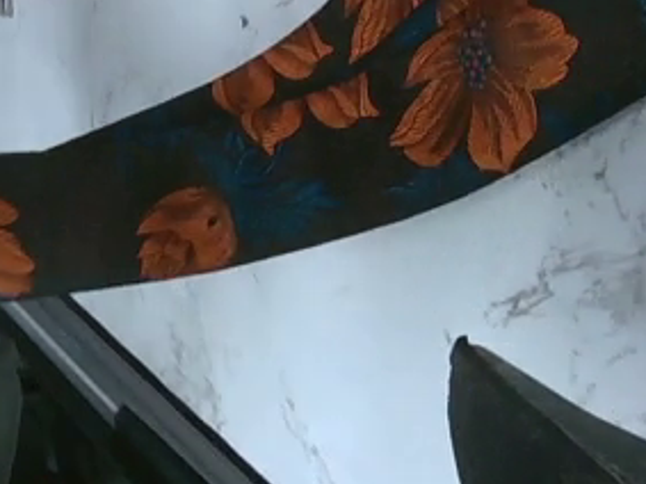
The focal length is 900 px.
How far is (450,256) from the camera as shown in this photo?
0.193 meters

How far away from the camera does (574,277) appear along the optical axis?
0.560 ft

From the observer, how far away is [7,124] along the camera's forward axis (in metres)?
0.371

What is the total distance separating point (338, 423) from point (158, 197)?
8.3 cm

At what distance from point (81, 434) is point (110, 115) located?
0.134m

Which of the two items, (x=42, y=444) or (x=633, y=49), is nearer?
(x=633, y=49)

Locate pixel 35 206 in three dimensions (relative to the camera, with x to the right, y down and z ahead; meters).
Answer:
(-0.062, -0.008, 0.187)

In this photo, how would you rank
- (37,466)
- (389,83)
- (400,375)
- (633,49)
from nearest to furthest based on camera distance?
1. (633,49)
2. (389,83)
3. (400,375)
4. (37,466)

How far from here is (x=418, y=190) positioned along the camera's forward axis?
7.22 inches

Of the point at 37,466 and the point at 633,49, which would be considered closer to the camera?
the point at 633,49

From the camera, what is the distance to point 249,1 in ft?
0.743

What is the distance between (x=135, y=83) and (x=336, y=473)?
0.134m

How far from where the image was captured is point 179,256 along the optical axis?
191 mm

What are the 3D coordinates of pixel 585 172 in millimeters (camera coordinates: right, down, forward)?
(47, -12, 164)

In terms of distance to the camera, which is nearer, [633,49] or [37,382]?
[633,49]

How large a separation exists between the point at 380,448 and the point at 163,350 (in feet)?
0.347

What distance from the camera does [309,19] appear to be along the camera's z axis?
7.83 inches

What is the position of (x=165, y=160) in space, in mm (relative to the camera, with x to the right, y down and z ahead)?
(-35, -18, 195)

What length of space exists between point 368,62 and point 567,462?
0.110 meters

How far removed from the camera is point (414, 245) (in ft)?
0.660

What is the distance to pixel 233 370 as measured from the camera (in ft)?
0.887

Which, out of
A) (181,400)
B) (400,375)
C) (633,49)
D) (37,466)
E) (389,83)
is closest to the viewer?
(633,49)
